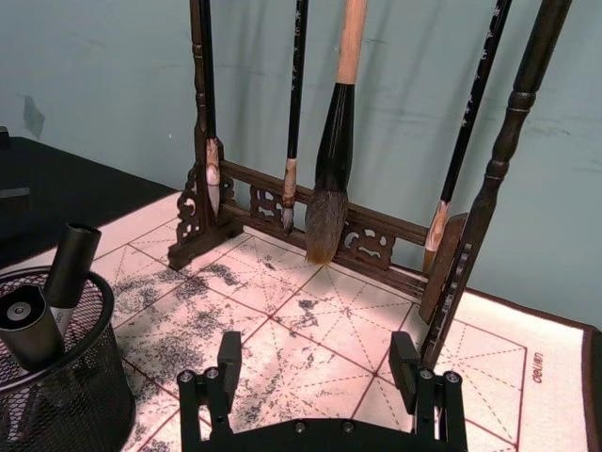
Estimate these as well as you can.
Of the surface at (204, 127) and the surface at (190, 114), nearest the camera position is the surface at (204, 127).
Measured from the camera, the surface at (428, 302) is 27.6 cm away.
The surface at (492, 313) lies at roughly 34.7 cm from the camera.
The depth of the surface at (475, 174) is 34.4 cm.
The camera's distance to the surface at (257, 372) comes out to 27.8 cm.
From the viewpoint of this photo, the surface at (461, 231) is 24.7 cm away.
